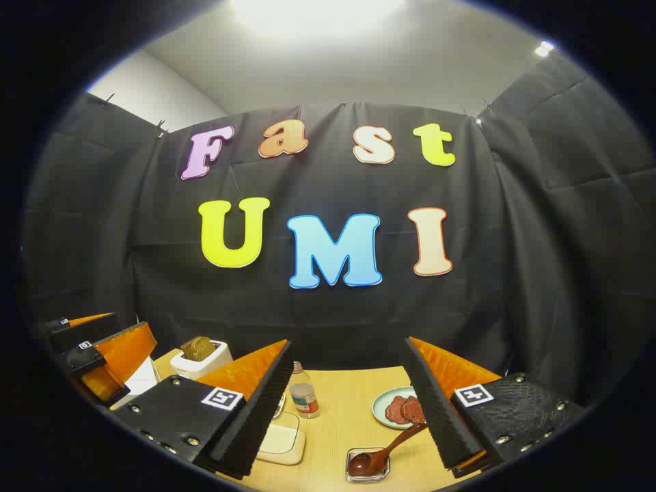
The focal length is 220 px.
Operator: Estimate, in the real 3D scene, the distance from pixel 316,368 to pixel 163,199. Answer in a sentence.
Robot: The segment joining pixel 316,368 and pixel 163,199 has a length of 1111 millimeters.
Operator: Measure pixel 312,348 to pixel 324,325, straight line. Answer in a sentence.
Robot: Measured point to point, pixel 312,348 and pixel 324,325 are 122 millimeters apart.
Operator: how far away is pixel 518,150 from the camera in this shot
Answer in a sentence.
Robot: The depth at pixel 518,150 is 640 millimeters.
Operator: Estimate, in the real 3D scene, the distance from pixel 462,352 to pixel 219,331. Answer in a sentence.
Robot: The Euclidean distance from pixel 462,352 to pixel 219,331 measures 1051 millimeters.
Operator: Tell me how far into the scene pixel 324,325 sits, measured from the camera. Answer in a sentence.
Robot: As far as I can tell, pixel 324,325 is 790 millimeters from the camera.
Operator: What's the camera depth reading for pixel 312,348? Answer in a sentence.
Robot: Along the camera's viewing axis, pixel 312,348 is 779 millimeters out.
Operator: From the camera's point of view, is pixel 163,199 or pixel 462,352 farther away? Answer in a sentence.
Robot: In this photo, of pixel 462,352 and pixel 163,199, the more distant one is pixel 163,199.
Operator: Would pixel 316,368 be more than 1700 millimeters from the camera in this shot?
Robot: No
